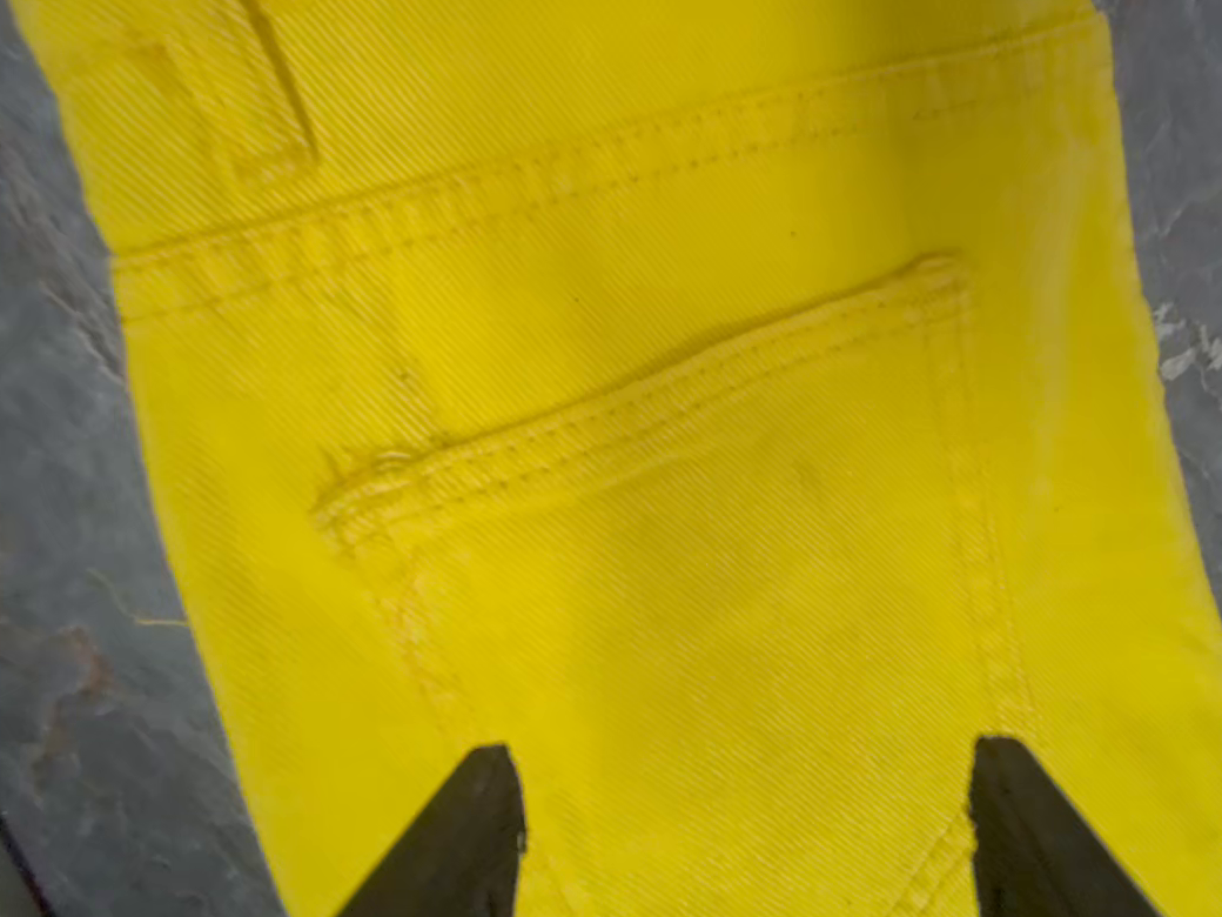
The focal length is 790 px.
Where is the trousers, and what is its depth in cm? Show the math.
Location: (625, 258)
Edge pixels: (148, 473), (1140, 290)
Apparent span = sqrt((1140 - 148)^2 + (473 - 290)^2) = 1009 px
Actual span: about 19.8 cm
Depth = focal length * actual span / apparent span = 790 * 19.8 / 1009 = 15.5 cm
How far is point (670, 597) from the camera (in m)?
0.163
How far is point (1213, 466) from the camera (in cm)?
20.7
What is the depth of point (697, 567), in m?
0.164
